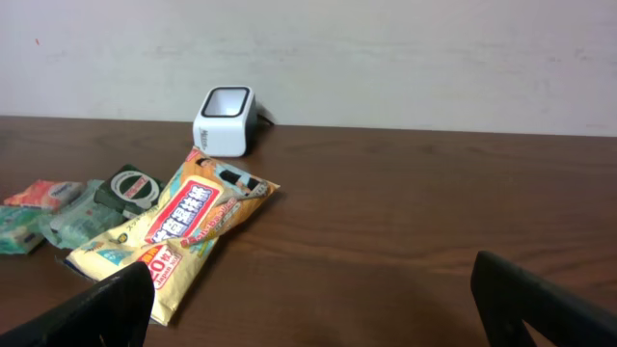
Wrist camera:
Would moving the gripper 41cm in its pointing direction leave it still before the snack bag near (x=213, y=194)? no
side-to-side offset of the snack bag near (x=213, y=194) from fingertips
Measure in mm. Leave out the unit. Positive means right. -102
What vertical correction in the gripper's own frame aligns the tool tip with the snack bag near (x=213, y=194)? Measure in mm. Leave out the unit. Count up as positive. -93
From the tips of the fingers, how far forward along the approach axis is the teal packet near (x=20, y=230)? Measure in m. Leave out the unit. 0.204
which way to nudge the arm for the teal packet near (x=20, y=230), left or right left
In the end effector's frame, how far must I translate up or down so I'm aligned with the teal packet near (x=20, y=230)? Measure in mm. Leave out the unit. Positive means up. -125
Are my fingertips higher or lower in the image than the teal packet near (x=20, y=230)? lower
